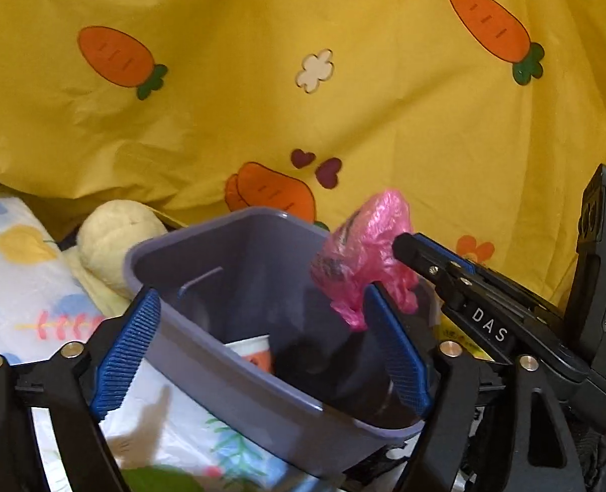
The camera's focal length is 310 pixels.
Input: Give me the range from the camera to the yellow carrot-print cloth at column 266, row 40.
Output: Estimated at 15.6 inches.
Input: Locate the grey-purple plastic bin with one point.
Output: column 216, row 236
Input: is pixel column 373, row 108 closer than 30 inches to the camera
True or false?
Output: True.
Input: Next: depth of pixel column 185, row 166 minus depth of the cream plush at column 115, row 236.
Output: Pixel column 185, row 166 sits 7.4 inches further back.
